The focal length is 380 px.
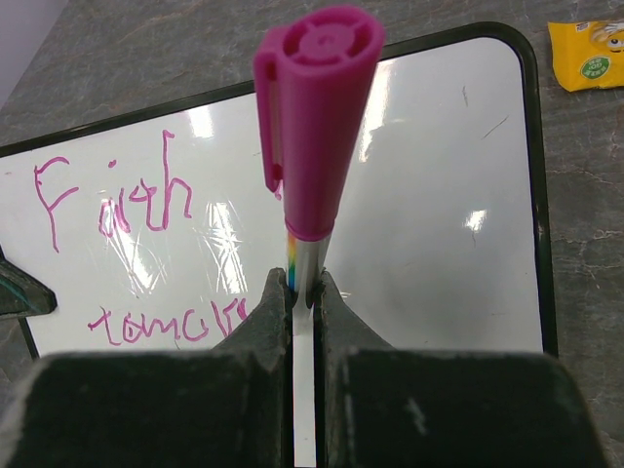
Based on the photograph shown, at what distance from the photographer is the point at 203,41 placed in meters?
0.455

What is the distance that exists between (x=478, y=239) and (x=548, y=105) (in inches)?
6.90

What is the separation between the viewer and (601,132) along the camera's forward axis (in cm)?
25.3

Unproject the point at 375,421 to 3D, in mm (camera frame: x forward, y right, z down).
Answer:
(39, 7, 19)

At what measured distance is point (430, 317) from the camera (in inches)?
6.84

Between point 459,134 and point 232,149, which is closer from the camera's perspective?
point 459,134

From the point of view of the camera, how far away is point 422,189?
0.166 metres

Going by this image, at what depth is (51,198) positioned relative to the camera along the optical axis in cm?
21.1

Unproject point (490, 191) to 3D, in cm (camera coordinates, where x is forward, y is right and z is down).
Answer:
(16.0, 7.6, -1.8)

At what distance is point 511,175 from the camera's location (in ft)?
0.515

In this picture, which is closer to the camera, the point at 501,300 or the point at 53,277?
the point at 501,300

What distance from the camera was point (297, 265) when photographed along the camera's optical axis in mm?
99

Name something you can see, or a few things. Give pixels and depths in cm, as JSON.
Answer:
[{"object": "marker", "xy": [317, 117], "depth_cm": 4.7}]

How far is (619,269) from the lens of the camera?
0.723 feet

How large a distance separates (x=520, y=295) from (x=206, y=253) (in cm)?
15.0

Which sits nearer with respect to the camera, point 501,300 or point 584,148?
point 501,300

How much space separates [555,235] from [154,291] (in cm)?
24.5

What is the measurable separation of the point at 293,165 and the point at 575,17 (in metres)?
0.353
